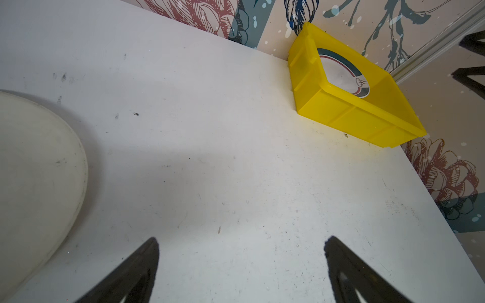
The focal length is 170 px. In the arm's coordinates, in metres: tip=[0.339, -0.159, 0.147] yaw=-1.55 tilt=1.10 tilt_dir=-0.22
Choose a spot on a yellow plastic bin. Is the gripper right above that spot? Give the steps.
Yellow plastic bin: at (371, 112)
Spot straight below the gripper: (191, 257)
Error right in the picture ~ 0.342 m
Error up in the picture ~ 0.259 m
Picture right, in the arm's axes = (cos(yaw), sin(yaw)) = (cos(-1.55), sin(-1.55)) = (0.021, -1.000)
Picture up, in the arm's axes = (-sin(yaw), cos(yaw)) = (1.000, 0.021)
Move = error right * picture right + error up * picture up = 0.342 * (0.021, -1.000) + 0.259 * (1.000, 0.021) = (0.266, -0.337) m
New position = tip + move = (0.339, -0.159) + (0.266, -0.337) = (0.605, -0.496) m
Distance to move = sqrt(0.266**2 + (-0.337)**2) = 0.429 m
Lined up (within 0.02 m)? 0.429 >= 0.02, so no
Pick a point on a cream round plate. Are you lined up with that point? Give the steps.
Cream round plate: at (43, 156)
Spot straight below the gripper: (191, 257)
Error right in the picture ~ -0.169 m
Error up in the picture ~ 0.087 m
Picture right, in the arm's axes = (cos(yaw), sin(yaw)) = (cos(-1.55), sin(-1.55)) = (0.021, -1.000)
Picture up, in the arm's axes = (-sin(yaw), cos(yaw)) = (1.000, 0.021)
Move = error right * picture right + error up * picture up = -0.169 * (0.021, -1.000) + 0.087 * (1.000, 0.021) = (0.083, 0.171) m
New position = tip + move = (0.339, -0.159) + (0.083, 0.171) = (0.422, 0.012) m
Distance to move = sqrt(0.083**2 + 0.171**2) = 0.190 m
Lined up (within 0.02 m)? 0.190 >= 0.02, so no
